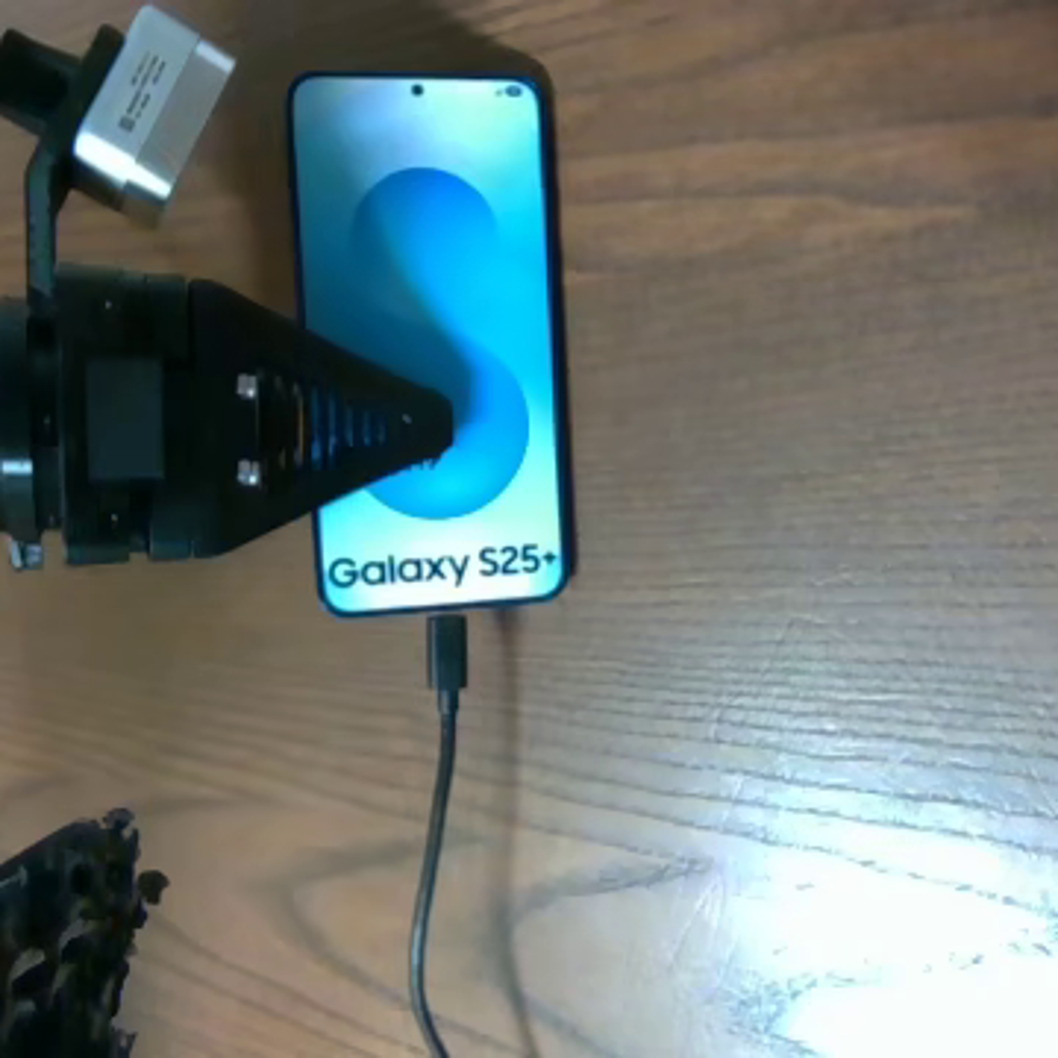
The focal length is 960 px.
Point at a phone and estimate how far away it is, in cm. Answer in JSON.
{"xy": [430, 274], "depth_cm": 28.2}
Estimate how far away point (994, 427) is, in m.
0.237
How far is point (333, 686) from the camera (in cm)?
35.0
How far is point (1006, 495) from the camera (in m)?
0.237
